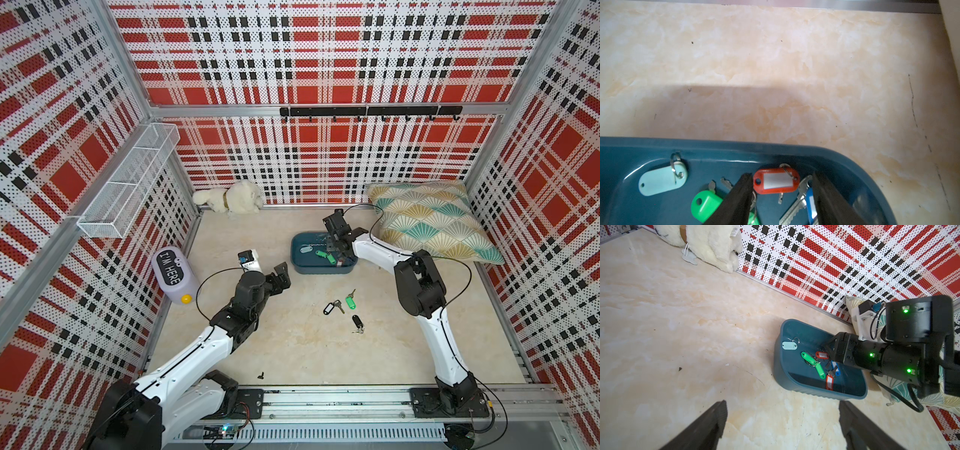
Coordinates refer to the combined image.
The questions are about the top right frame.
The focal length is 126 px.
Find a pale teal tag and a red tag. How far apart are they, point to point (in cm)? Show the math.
Pale teal tag: pixel (662, 180), depth ≈ 12.9 cm
Red tag: pixel (776, 181), depth ≈ 12.5 cm
Offset in the image plane ≈ 11.7 cm
Depth offset = 12.9 − 12.5 = 0.4 cm
Distance = √(offset in the image plane² + depth offset²) = √(11.7² + 0.4²) = 11.7 cm
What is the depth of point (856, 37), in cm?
18.0
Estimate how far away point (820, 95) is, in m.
0.159
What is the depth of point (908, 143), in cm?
14.6
